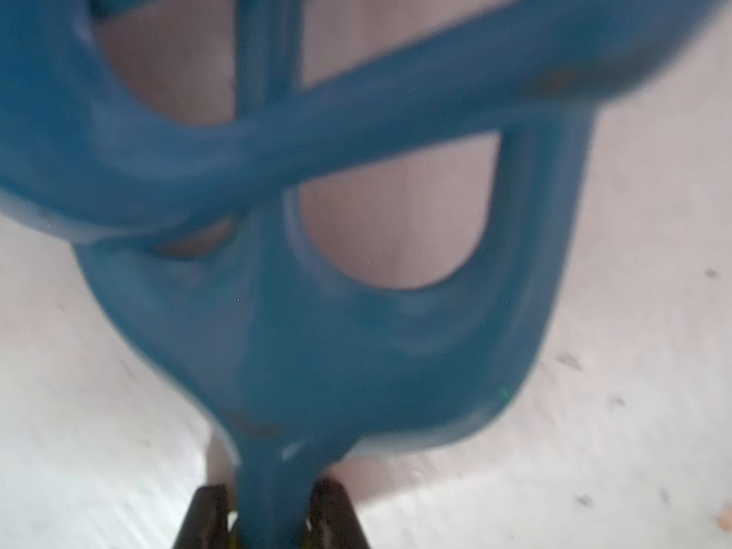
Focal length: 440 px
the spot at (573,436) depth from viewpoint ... 95 millimetres
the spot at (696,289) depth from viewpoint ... 85 millimetres
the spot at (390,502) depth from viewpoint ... 100 millimetres
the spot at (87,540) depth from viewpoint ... 99 millimetres
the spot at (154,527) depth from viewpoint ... 100 millimetres
